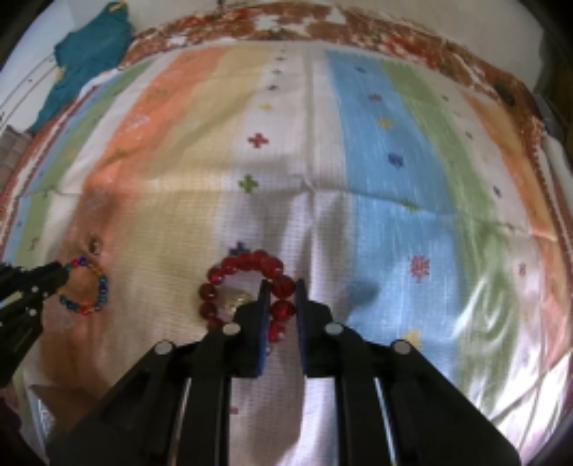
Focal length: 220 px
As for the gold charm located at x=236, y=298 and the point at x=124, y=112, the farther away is the point at x=124, y=112.
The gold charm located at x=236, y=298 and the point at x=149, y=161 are 18 cm apart.
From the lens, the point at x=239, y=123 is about 21 cm away.
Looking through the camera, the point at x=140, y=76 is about 30 cm away.
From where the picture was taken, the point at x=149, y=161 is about 20 cm away.
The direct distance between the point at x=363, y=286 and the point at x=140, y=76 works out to 54 cm.
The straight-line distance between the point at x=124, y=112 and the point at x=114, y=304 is 30 cm.
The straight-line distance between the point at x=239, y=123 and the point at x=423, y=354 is 28 cm.
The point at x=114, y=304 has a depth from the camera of 14 cm.
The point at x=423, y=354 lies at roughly 13 cm from the camera.
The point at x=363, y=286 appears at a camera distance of 15 cm.
